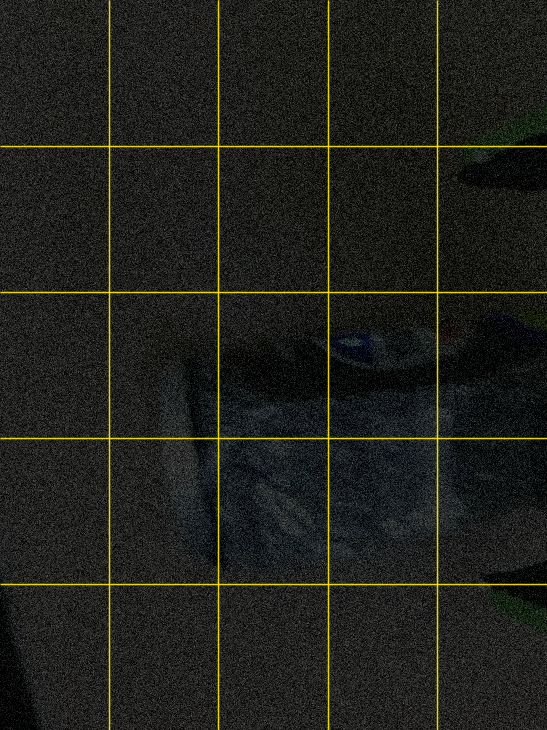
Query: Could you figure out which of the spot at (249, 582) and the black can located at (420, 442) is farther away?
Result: the spot at (249, 582)
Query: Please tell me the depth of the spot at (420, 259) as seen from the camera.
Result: approximately 7.6 in
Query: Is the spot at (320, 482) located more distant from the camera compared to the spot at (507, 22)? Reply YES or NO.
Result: NO
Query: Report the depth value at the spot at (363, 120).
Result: approximately 7.4 in
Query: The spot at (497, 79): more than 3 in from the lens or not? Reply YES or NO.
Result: YES
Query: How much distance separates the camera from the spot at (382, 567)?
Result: approximately 7.8 in
